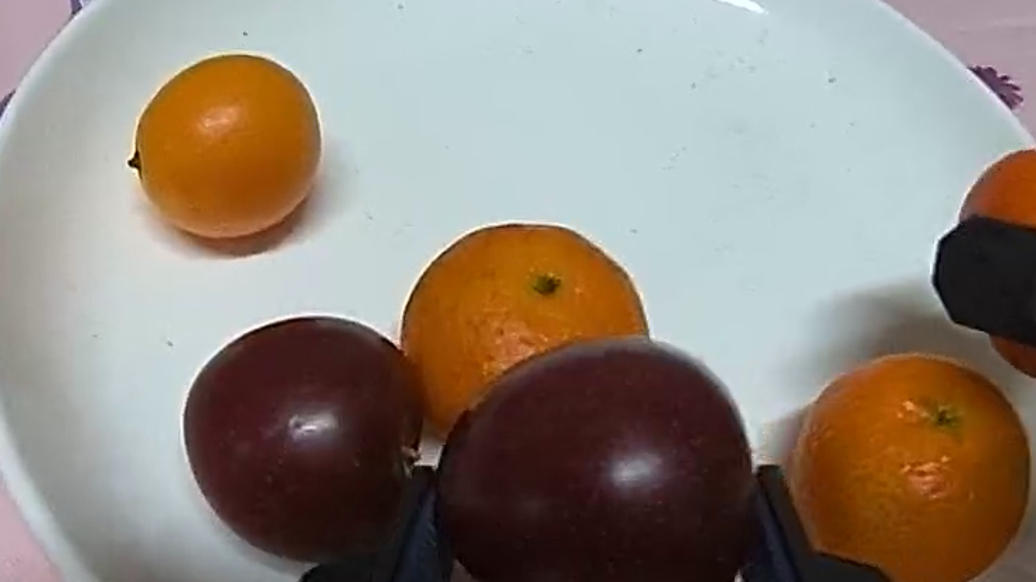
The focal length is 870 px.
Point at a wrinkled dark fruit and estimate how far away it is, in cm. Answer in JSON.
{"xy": [600, 473], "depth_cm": 10.3}
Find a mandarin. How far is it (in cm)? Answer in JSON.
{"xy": [906, 473], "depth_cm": 13.6}
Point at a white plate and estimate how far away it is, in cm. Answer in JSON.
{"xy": [631, 71], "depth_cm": 24.6}
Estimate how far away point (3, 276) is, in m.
0.13
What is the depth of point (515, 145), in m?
0.22
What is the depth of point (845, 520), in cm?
14.0
